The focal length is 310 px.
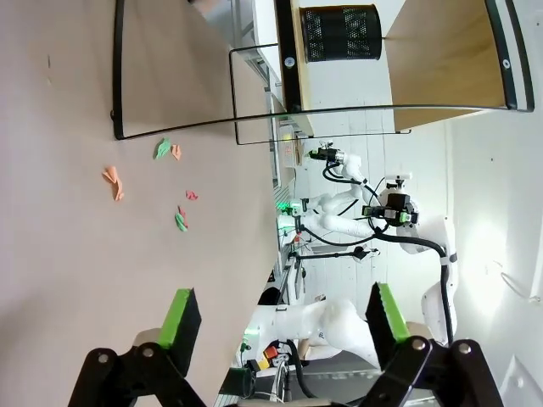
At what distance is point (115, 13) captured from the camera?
219 millimetres

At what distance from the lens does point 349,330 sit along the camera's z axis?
0.80 meters

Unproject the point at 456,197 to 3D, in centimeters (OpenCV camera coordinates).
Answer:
(225.6, -13.3, 327.8)

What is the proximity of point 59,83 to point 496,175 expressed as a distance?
10.229ft

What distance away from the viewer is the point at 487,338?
2310 mm

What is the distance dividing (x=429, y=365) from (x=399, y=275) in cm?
401.4

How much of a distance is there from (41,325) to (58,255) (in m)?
0.05

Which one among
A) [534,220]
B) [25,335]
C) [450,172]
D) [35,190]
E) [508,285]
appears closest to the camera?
[25,335]

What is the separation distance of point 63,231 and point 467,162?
3.60 meters

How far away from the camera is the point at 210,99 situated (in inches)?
18.63

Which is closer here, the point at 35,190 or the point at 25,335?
the point at 25,335

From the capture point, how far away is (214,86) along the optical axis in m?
0.49

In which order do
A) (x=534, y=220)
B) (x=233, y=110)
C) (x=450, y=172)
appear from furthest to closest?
(x=450, y=172) → (x=534, y=220) → (x=233, y=110)

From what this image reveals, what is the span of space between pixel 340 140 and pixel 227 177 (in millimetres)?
3332

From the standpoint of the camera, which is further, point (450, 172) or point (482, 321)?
point (450, 172)

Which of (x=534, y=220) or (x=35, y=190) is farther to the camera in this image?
(x=534, y=220)

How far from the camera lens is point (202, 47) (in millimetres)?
437

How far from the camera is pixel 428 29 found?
1.028 feet

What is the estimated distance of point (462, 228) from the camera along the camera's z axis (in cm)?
315.2

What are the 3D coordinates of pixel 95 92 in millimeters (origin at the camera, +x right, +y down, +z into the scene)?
(-143, -93, 208)

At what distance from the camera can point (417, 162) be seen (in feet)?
11.47

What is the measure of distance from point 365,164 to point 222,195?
133.31 inches

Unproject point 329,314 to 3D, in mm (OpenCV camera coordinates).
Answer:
(172, 315, 864)
